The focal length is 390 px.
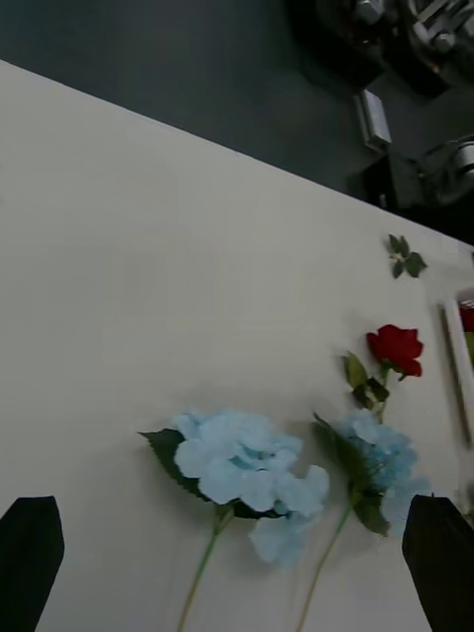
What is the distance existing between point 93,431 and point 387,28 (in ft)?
10.658

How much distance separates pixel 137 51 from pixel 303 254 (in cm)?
147.4

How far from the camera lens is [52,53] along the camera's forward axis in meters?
1.337

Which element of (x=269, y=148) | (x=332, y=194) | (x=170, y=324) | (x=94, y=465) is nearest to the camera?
(x=94, y=465)

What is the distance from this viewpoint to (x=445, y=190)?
2.252m

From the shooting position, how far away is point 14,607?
0.080 m

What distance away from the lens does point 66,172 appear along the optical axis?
0.405 m

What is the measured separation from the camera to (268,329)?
1.692ft

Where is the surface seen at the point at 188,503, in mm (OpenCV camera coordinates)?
(-47, 187, 385)

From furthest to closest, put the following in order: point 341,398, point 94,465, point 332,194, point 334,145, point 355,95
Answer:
point 355,95 > point 334,145 > point 332,194 > point 341,398 > point 94,465

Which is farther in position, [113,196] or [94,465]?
[113,196]

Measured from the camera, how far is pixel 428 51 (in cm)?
334.4

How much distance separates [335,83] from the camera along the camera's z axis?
8.337 ft

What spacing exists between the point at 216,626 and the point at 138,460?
0.177m

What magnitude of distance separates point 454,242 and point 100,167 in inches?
36.60

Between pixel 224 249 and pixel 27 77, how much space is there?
0.936ft

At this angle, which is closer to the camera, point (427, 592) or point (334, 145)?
point (427, 592)

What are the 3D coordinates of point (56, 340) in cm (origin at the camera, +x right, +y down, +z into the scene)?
(-16.3, 2.2, 35.3)

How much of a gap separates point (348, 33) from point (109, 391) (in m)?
2.859

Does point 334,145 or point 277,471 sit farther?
point 334,145

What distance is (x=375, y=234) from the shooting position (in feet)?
2.502

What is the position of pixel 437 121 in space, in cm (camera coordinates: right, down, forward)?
(189.1, -181.3, 357.0)

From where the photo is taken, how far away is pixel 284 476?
1.176 feet
